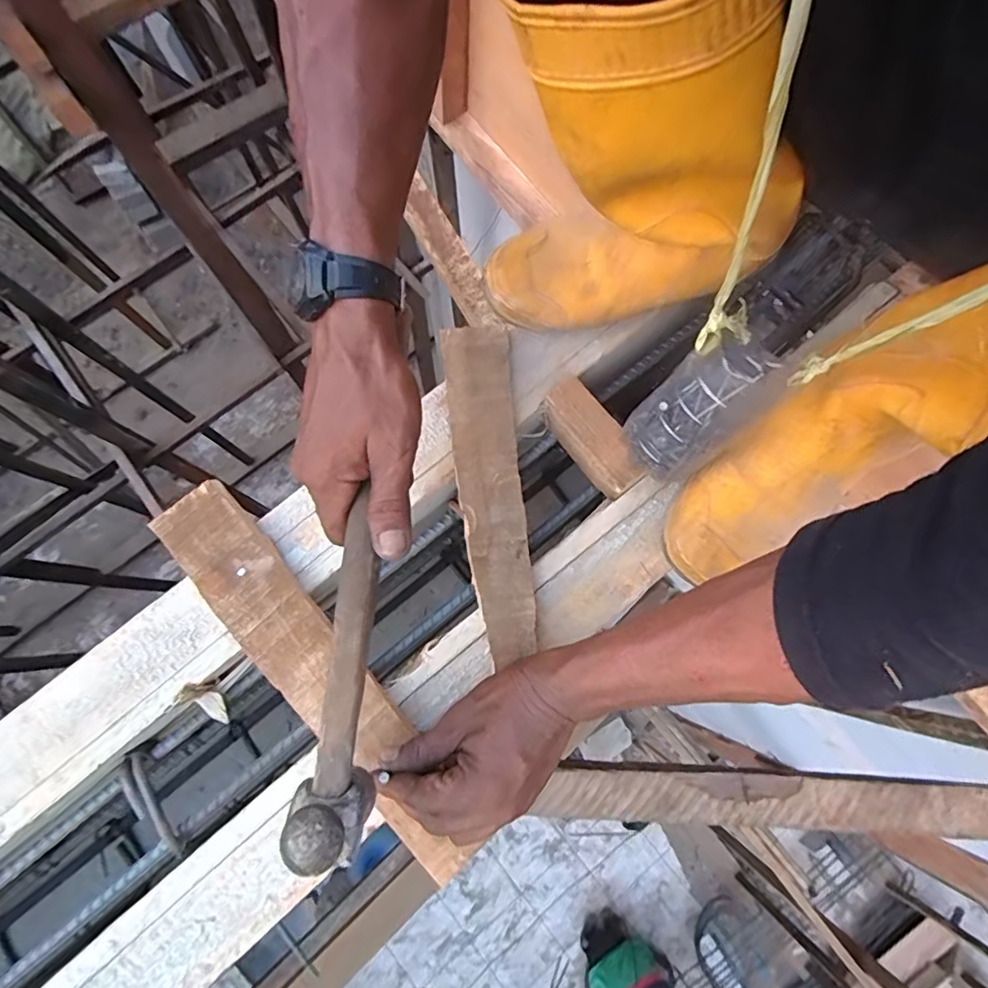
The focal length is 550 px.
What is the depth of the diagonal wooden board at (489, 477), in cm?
43.6
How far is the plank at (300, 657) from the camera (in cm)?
40.5
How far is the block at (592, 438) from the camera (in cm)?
46.5
